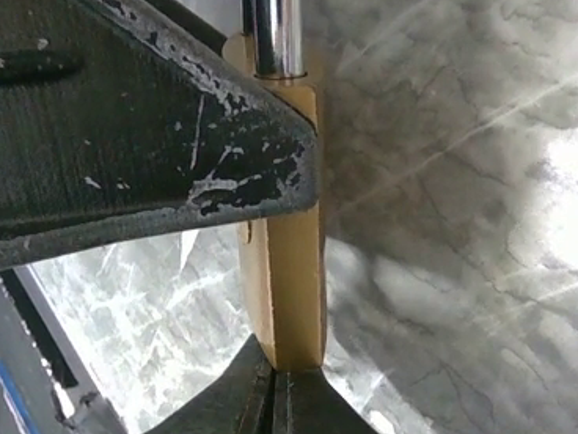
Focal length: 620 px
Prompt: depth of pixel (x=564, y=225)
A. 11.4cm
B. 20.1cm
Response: A. 11.4cm

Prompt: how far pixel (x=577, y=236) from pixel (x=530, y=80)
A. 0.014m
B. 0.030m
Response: B. 0.030m

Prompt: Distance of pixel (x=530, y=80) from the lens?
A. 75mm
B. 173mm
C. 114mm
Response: C. 114mm

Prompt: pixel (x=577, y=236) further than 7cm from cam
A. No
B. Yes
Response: B. Yes

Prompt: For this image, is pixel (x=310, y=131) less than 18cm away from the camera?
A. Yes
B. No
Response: A. Yes

